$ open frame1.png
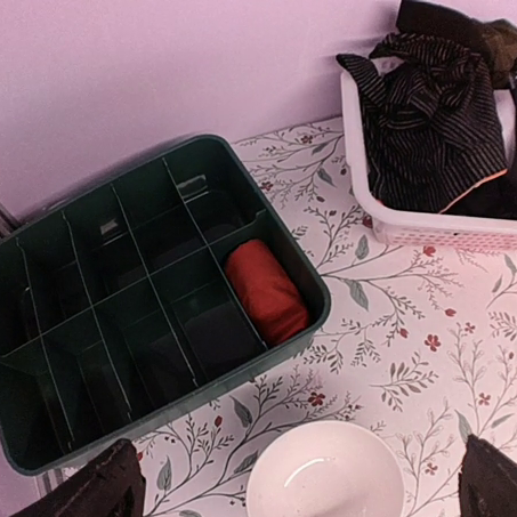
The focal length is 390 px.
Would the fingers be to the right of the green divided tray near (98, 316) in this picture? yes
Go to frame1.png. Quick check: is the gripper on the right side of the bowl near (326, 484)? no
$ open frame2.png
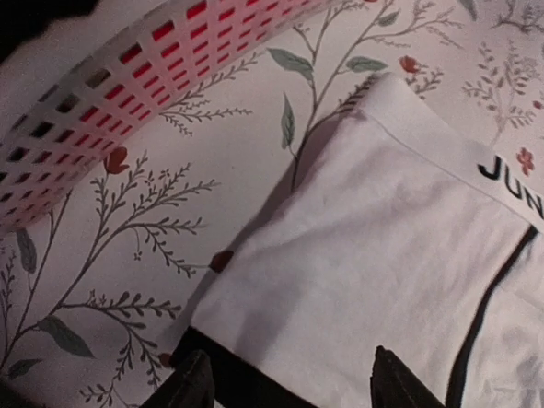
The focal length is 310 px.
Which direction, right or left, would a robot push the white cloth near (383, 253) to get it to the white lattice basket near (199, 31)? left
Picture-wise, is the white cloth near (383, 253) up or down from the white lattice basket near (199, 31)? down
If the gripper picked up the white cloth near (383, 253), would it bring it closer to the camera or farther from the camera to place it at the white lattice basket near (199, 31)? closer
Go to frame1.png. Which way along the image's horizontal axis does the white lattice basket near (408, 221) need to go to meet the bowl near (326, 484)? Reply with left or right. left
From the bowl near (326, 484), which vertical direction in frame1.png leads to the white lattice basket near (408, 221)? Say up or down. up
